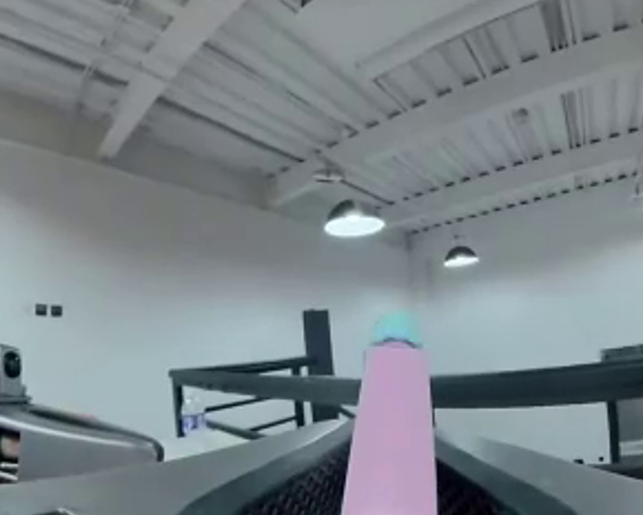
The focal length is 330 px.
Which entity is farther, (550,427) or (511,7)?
(550,427)

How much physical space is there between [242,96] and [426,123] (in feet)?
5.54

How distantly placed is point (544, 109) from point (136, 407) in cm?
495.1

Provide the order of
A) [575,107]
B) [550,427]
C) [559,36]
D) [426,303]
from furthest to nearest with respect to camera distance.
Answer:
[426,303], [550,427], [575,107], [559,36]

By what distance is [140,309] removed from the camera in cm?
315.8

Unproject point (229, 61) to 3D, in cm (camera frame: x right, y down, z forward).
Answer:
(-77.7, -153.6, 247.2)

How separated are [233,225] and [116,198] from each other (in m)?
1.30

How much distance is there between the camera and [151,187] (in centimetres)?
343.0

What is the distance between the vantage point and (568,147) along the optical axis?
3406 mm

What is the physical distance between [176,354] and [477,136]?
12.875 feet

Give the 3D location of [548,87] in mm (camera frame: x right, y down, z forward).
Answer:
(1739, -1368, 2081)

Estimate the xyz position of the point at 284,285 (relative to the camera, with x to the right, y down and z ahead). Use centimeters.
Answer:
(-46.3, 34.7, 427.1)

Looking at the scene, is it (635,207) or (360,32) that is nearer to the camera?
(360,32)

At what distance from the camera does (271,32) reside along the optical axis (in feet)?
7.30

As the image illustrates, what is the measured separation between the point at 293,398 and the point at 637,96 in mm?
4151

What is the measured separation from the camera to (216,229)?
3.83m

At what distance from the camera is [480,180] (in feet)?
14.01

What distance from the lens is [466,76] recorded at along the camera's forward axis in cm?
248.8

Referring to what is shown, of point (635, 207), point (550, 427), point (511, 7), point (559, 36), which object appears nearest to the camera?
point (511, 7)

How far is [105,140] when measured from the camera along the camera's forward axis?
2.92m

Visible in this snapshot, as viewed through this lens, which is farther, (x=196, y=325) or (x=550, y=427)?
(x=550, y=427)

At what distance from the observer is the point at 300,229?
15.084ft

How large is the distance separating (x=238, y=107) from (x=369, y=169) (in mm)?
1758
